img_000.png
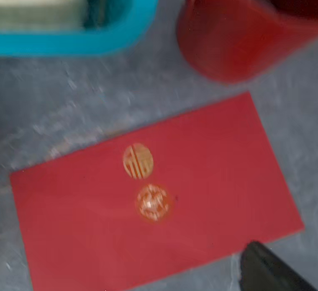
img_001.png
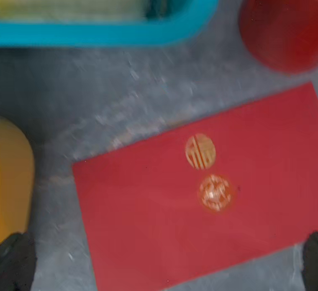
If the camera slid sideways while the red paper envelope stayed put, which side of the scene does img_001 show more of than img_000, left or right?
left
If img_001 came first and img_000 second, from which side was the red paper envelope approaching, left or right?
right
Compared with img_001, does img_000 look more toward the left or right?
right
